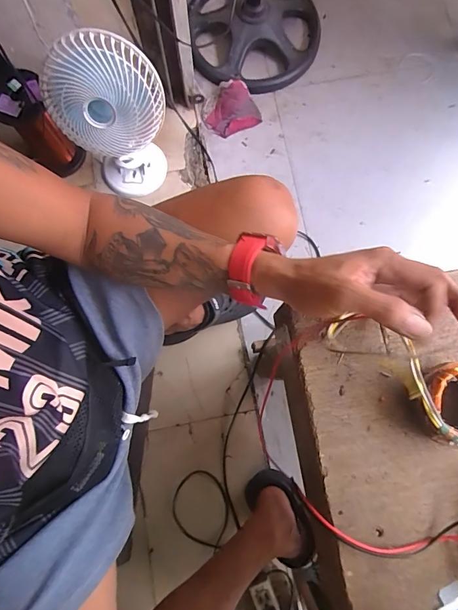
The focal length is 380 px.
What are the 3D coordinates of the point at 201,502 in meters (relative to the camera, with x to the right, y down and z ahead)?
(-0.059, 0.420, 0.814)

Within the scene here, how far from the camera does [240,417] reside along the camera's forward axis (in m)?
0.85

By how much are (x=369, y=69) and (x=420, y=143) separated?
0.30 meters

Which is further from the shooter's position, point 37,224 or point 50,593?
point 50,593

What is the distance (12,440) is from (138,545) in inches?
21.27

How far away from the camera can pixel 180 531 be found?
800mm

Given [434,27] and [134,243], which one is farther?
[434,27]

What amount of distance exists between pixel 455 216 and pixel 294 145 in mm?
520

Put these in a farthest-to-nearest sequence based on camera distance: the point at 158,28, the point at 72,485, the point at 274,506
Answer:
1. the point at 158,28
2. the point at 274,506
3. the point at 72,485

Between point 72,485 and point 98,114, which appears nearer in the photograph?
point 72,485

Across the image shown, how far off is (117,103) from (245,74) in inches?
29.11

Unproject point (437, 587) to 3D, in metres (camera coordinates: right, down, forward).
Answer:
(0.189, 0.256, 0.346)

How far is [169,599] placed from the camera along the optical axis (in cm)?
56.9

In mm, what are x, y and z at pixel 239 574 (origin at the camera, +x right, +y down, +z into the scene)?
(16, 424, 602)

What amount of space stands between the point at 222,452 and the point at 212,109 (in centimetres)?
98.7

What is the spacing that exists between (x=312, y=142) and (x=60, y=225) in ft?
3.33

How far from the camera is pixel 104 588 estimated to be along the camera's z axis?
510 millimetres

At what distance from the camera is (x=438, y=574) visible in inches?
13.69

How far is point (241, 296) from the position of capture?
0.36 m

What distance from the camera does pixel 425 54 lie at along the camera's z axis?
1.19m

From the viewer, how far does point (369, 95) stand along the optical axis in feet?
3.86

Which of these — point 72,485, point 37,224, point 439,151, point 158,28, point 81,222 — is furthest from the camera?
point 439,151

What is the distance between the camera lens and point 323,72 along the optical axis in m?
1.23
